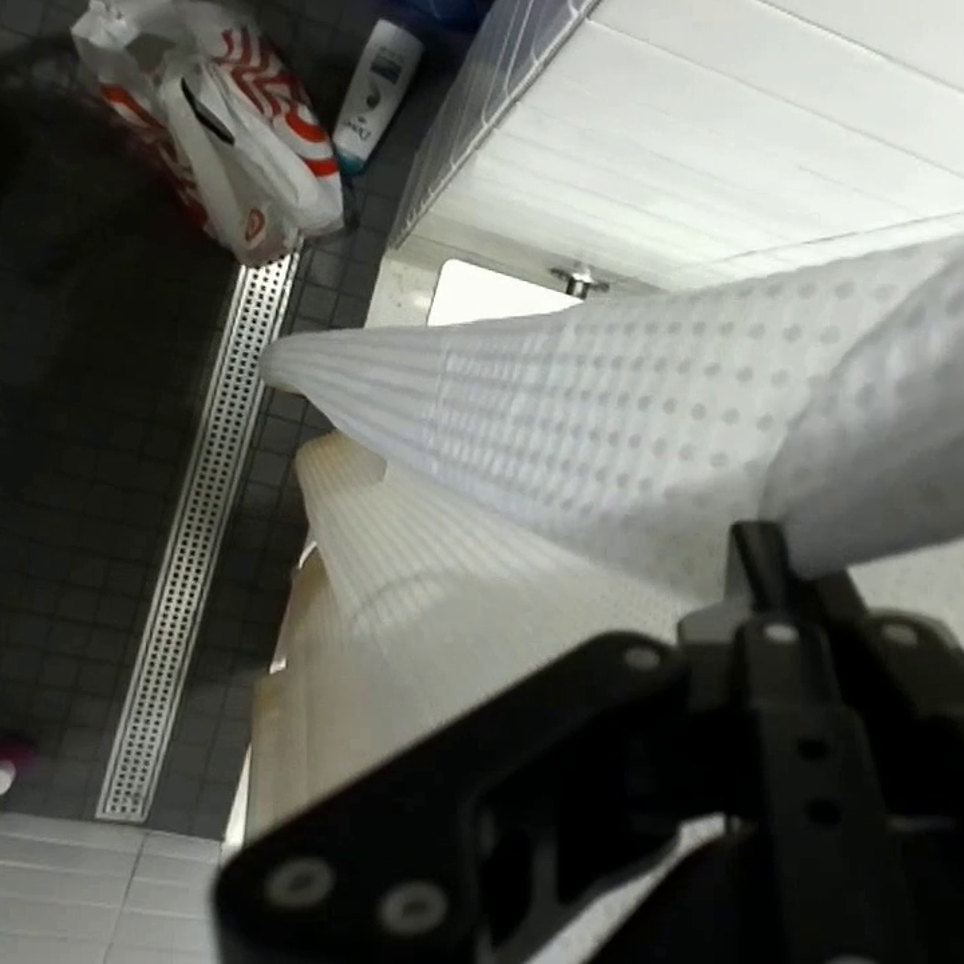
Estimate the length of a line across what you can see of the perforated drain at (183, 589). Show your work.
Real span: about 83.6 cm
Edges: (123, 820), (267, 266)
Span in the image = sqrt((267 - 123)^2 + (820 - 266)^2) = 572 px
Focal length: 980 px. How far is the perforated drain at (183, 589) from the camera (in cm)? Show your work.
Distance = focal length * real span / span in the image = 980 * 83.6 / 572 = 143.2 cm
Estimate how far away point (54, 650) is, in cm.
138.7
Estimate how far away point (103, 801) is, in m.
1.432
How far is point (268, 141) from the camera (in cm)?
112.5
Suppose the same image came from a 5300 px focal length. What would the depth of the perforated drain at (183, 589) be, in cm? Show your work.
Distance = focal length * real span / span in the image = 5300 * 83.6 / 572 = 774.6 cm
